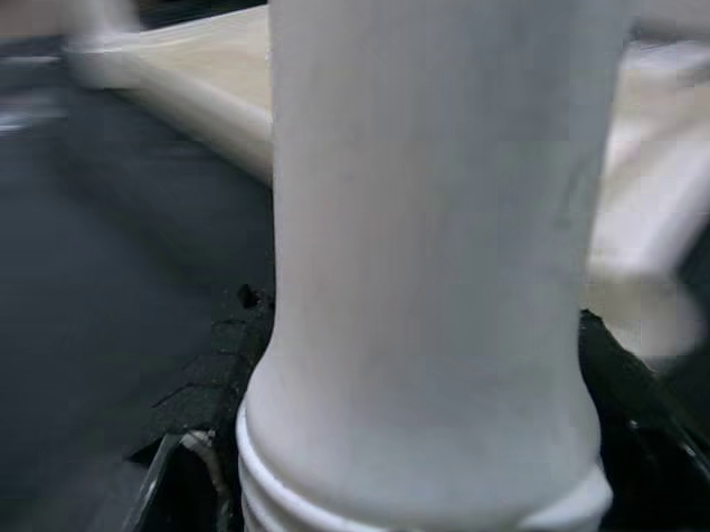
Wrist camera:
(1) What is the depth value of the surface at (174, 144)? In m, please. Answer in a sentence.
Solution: The distance from the camera to the surface at (174, 144) is 0.352 meters.
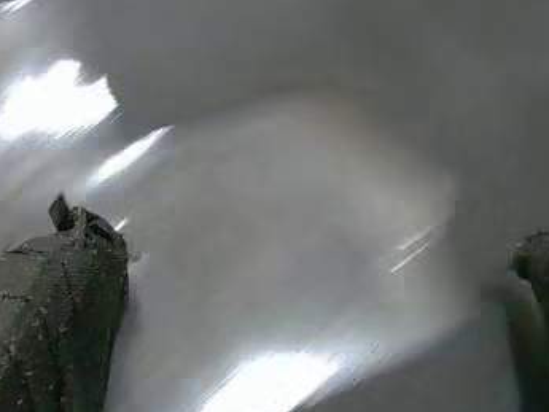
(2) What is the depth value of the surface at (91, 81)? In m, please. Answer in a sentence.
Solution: The distance from the camera to the surface at (91, 81) is 0.150 meters.
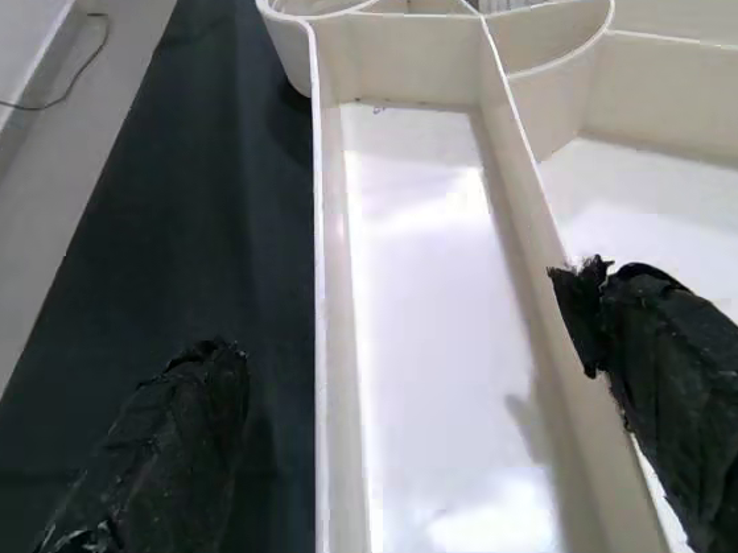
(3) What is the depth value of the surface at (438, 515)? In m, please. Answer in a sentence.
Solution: The distance from the camera to the surface at (438, 515) is 0.113 meters.
